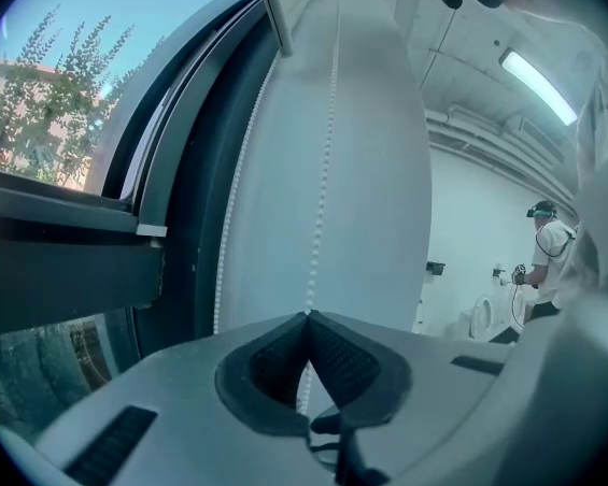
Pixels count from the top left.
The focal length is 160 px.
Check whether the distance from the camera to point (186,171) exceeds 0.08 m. yes
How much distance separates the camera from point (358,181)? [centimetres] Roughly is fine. roughly 15 cm
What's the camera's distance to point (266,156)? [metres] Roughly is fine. roughly 0.17 m
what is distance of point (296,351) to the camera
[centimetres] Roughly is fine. roughly 9 cm
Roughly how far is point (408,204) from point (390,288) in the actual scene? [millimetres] roughly 86 mm
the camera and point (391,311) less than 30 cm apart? yes
